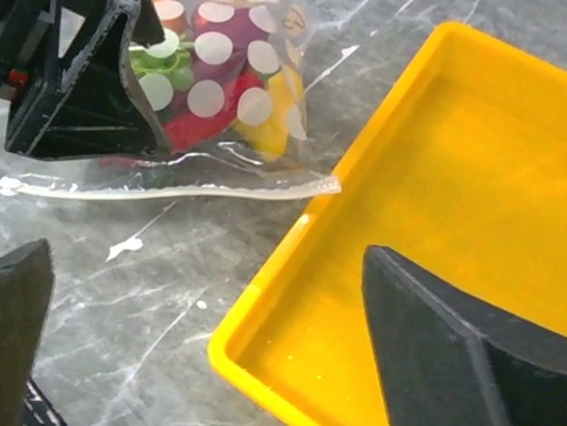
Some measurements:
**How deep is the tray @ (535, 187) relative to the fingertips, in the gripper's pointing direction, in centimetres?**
around 24.2 centimetres

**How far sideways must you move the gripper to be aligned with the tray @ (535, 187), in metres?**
right 0.272 metres

